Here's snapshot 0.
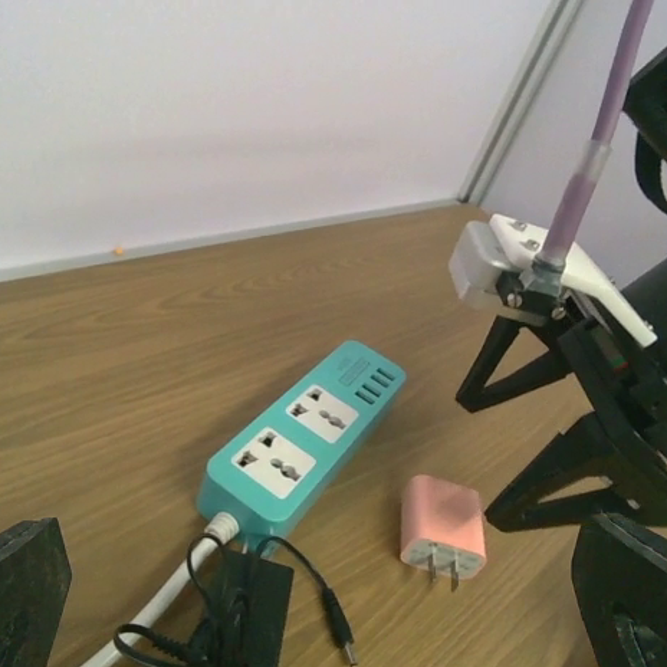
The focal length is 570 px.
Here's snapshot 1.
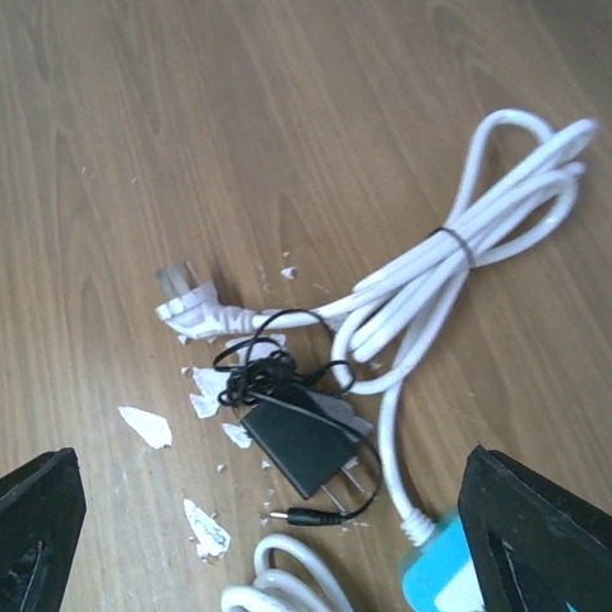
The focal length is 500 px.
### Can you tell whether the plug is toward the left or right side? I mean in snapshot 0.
Right

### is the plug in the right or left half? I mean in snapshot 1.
Left

